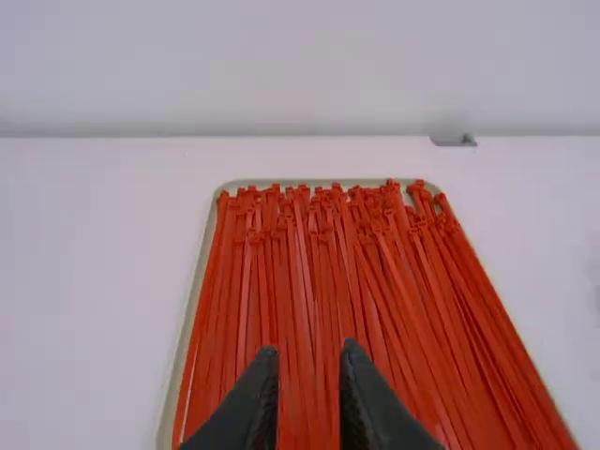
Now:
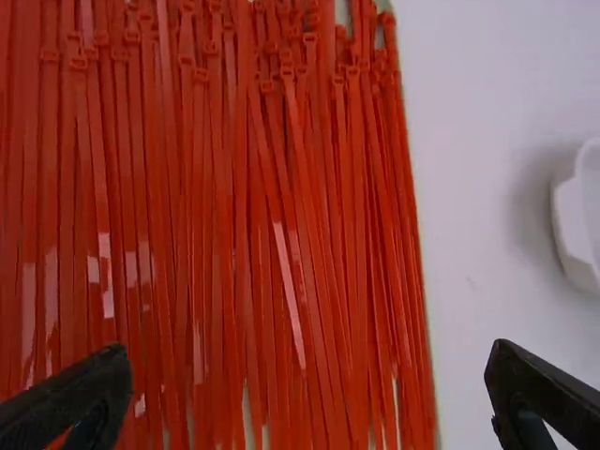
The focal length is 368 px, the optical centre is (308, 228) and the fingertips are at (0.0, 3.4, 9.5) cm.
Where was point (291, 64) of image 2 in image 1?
[379, 226]
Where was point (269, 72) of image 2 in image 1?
[365, 234]
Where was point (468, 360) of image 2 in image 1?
out of view
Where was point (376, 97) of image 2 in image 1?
[444, 238]
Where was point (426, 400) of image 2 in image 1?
out of view
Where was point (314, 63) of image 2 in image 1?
[394, 224]
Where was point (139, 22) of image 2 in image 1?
[285, 219]
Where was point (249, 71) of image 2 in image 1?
[353, 235]
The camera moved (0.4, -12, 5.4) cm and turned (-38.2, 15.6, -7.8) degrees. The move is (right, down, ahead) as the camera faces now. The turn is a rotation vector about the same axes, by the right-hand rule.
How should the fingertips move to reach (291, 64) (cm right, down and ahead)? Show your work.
Same point in image 1: (379, 226)
Lens distortion: small
Without the rotation = (379, 226) rotated by (38.2, -15.6, 7.8) degrees = (299, -57)
Parallax in y = -57 − 64 = -121 px
Pixels from centre = -57 − 228 = -285 px
Depth = (focal length × move down − pixels from centre × move ahead) / parallax = (368 × (-12) − (-285) × 5.4) / (-121) = (-4416 − (-1539)) / (-121) = -2877 / (-121) = 23.8 cm
Right of the camera = (x − centre x) × depth / focal length = (291 − 308) × 23.8 / 368 = -1.1 cm
Down from the camera = (y − centre y) × depth / focal length = (64 − 228) × 23.8 / 368 = -10.6 cm
From the fingertips = (right, down, depth) − fingertips = (-1.1, -10.6, 23.8) − (0.0, 3.4, 9.5) = (-1.1, -14.0, 14.3) cm
Between the fingers? no
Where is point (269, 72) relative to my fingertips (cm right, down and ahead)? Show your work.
Same point in image 1: (365, 234)
Lens distortion: small
Without the rotation = (365, 234) rotated by (38.2, -15.6, 7.8) degrees = (280, -49)
Parallax in y = -49 − 72 = -121 px
Pixels from centre = -49 − 228 = -277 px
Depth = (focal length × move down − pixels from centre × move ahead) / parallax = (368 × (-12) − (-277) × 5.4) / (-121) = (-4416 − (-1495.8)) / (-121) = -2920.2 / (-121) = 24.1 cm
Right of the camera = (x − centre x) × depth / focal length = (269 − 308) × 24.1 / 368 = -2.6 cm
Down from the camera = (y − centre y) × depth / focal length = (72 − 228) × 24.1 / 368 = -10.2 cm
From the fingertips = (right, down, depth) − fingertips = (-2.6, -10.2, 24.1) − (0.0, 3.4, 9.5) = (-2.6, -13.6, 14.6) cm
Between the fingers? no
